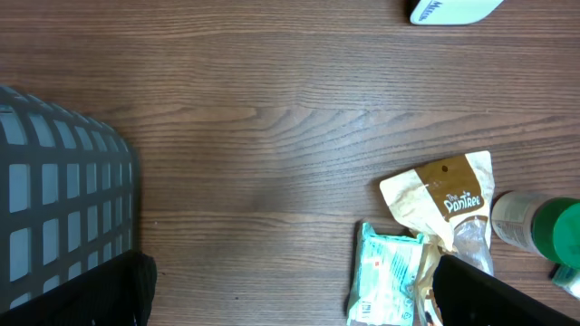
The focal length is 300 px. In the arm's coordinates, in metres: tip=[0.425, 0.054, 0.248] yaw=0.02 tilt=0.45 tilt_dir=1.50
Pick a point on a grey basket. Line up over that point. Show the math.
Grey basket: pixel (69, 163)
Where the gripper would land: (281, 191)
Gap right in the image ≈ -0.145 m
Gap up in the image ≈ 0.033 m
Image right, in the arm's axes = (cos(yaw), sin(yaw)) = (cos(0.02), sin(0.02)) = (1.000, 0.020)
Image up, in the arm's axes = (-sin(yaw), cos(yaw)) = (-0.020, 1.000)
Move = gap right × image right + gap up × image up = -0.145 × (1.000, 0.020) + 0.033 × (-0.020, 1.000) = (-0.146, 0.030) m
New position = tip + move = (0.425, 0.054) + (-0.146, 0.030) = (0.279, 0.084) m
Length of the move = √((-0.146)² + 0.030²) = 0.149 m
Already lined up (within 0.02 m)? 0.149 ≥ 0.02, so no
